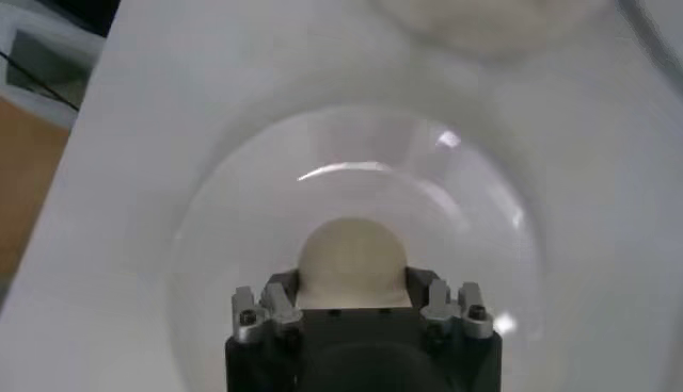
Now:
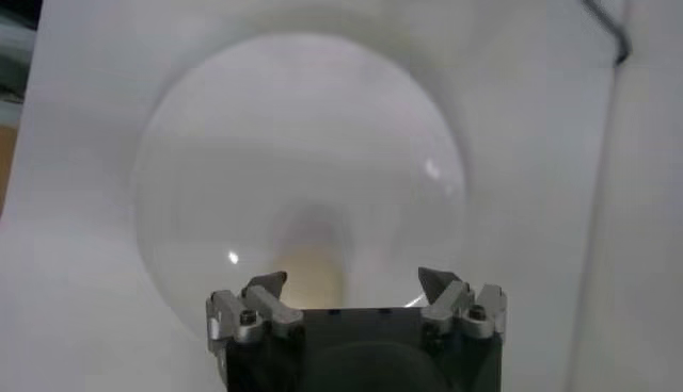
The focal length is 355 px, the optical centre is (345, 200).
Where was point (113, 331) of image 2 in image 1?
out of view
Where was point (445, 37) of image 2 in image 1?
[524, 134]
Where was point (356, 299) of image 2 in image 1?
out of view
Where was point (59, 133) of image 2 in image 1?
[99, 182]
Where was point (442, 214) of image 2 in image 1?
hidden
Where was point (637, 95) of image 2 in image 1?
out of view
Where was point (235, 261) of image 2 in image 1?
hidden
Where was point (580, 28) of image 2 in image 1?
[667, 142]
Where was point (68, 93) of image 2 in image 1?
[117, 140]
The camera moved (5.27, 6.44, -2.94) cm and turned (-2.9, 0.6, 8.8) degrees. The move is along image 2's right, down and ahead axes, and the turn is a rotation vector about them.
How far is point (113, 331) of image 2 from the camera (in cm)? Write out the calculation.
Same point in image 1: out of view, so can't triangulate
Depth by eye ≈ 33.3 cm
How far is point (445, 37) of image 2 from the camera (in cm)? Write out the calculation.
Same point in image 1: (524, 134)
Lens distortion: small
Corrected for the turn = (524, 134) rotated by (2.9, -0.6, -8.8) degrees = (508, 89)
Parallax in x = 508 - 445 = 63 px
Pixels from centre = 508 - 345 = 163 px
Depth = (focal length × move right - pixels from centre × move ahead) / parallax = (355 × 5.27 - 163 × (-2.94)) / 63 = (1870.85 - (-479.22)) / 63 = 2350.07 / 63 = 37.3 cm
